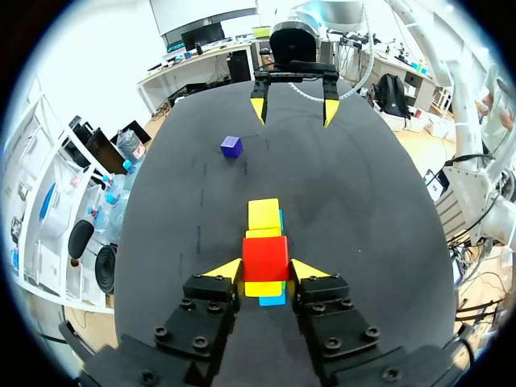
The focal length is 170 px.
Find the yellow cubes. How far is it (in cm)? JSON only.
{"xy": [264, 213], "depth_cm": 16.5}
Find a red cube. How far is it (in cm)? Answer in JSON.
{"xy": [266, 258], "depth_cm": 10.7}
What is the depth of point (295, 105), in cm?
41.3
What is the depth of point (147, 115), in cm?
205.4
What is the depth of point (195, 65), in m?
2.121
